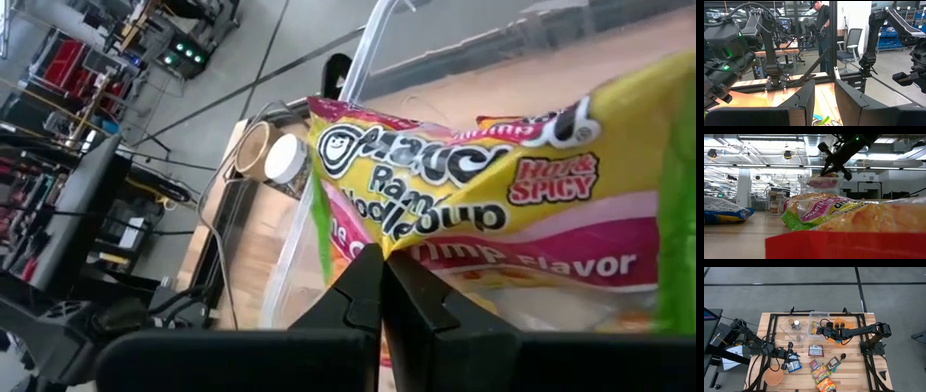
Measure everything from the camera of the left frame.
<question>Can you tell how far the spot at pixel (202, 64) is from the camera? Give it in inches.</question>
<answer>170</answer>
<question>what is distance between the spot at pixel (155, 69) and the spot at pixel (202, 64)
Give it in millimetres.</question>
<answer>652</answer>
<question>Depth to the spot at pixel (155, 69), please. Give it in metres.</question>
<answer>4.42</answer>
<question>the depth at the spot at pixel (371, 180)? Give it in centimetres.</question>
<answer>12</answer>
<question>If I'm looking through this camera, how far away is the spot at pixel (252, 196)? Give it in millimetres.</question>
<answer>567</answer>
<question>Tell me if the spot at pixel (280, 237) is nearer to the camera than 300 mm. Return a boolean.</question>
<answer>false</answer>
